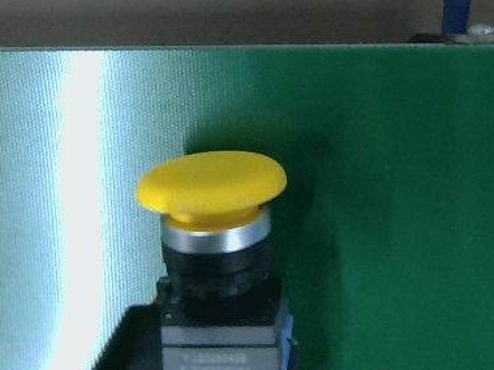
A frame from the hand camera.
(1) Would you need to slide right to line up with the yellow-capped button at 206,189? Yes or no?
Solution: no
